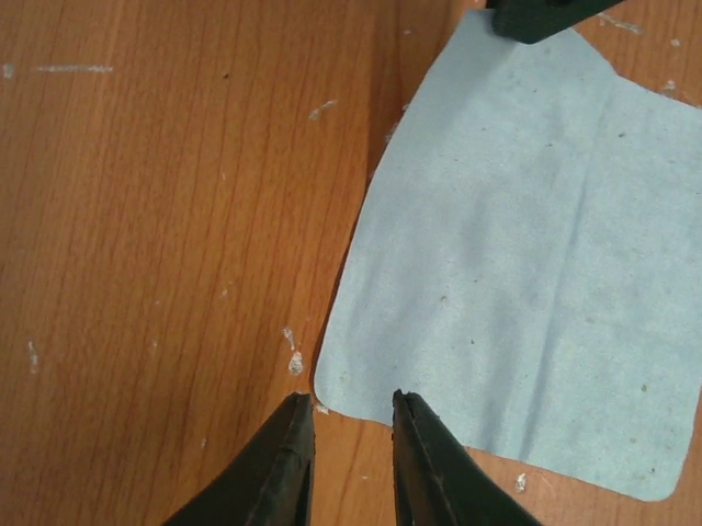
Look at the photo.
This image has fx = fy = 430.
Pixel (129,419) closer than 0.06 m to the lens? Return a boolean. False
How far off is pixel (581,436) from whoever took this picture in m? The camera is 0.144 m from pixel (581,436).
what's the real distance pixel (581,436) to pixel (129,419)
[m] Straight line: 0.148 m.
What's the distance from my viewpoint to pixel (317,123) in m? 0.143 m, roughly.
